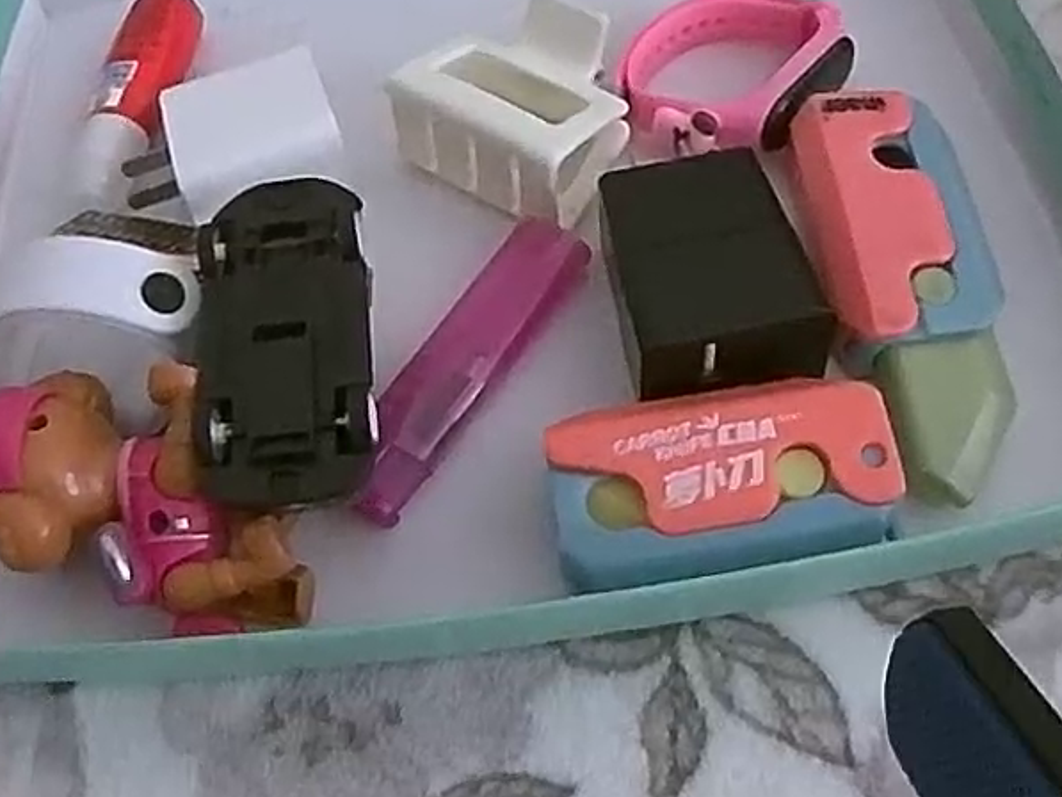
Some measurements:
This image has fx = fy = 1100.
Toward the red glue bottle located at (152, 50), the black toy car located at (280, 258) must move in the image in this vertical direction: up.
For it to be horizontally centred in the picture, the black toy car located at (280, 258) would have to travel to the right.
